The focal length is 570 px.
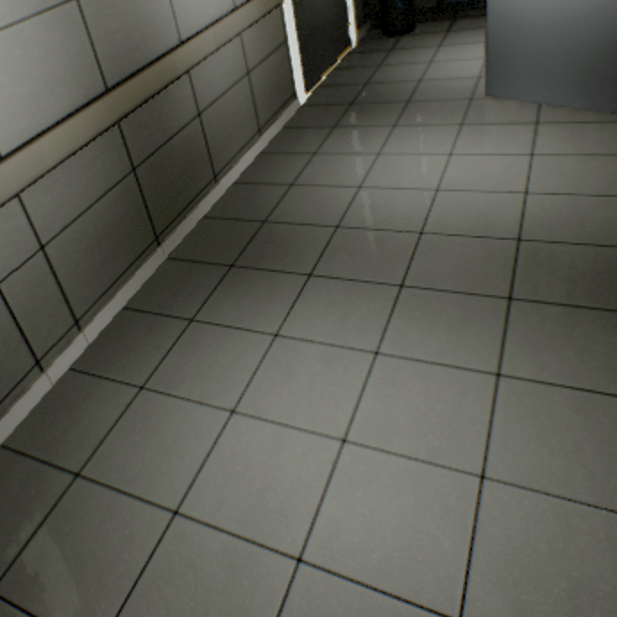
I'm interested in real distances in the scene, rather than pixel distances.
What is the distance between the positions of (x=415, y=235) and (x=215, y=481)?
1.85 meters

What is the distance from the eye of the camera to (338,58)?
20.0 feet

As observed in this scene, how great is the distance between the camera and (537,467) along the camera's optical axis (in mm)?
2248

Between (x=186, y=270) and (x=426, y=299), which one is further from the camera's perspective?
(x=186, y=270)

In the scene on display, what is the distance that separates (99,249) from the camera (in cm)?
301

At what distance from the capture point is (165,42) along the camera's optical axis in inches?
129

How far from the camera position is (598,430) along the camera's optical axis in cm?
234

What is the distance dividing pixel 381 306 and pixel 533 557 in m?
1.28

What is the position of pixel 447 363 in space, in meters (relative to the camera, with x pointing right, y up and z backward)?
(0.57, -0.22, -2.65)

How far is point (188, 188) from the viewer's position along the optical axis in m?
3.75

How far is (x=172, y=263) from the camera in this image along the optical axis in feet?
11.6

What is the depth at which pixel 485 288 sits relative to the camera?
300 centimetres

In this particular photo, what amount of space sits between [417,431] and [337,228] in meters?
1.56

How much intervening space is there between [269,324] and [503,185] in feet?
5.88

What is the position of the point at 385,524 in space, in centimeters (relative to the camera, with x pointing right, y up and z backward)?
(24, -72, -213)

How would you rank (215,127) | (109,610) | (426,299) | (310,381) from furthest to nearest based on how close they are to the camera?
1. (215,127)
2. (426,299)
3. (310,381)
4. (109,610)

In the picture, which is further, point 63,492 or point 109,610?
point 63,492

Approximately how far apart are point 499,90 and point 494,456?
333 cm

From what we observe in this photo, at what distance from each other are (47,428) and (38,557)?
2.07 ft

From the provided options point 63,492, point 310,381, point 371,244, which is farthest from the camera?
point 371,244

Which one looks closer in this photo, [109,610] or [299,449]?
[109,610]

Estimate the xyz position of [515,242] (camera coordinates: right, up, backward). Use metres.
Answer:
(1.07, 0.38, -3.25)

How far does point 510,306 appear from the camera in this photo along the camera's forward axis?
288 centimetres
